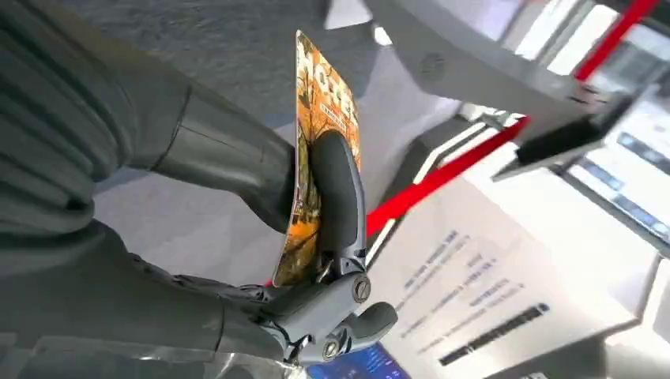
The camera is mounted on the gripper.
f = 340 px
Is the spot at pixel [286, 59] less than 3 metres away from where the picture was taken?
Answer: Yes
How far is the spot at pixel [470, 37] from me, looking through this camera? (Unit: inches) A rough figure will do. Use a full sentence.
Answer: The distance between the lens and the spot at pixel [470, 37] is 45 inches.
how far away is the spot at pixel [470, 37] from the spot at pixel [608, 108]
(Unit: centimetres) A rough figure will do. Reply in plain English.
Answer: Straight-line distance, the spot at pixel [608, 108] to the spot at pixel [470, 37]: 47 centimetres.
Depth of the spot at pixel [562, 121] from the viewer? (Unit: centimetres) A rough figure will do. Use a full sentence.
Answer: The range from the camera to the spot at pixel [562, 121] is 98 centimetres.
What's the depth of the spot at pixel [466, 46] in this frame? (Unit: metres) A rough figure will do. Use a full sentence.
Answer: The distance between the lens and the spot at pixel [466, 46] is 1.11 metres.
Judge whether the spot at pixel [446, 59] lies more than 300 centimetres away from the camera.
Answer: No
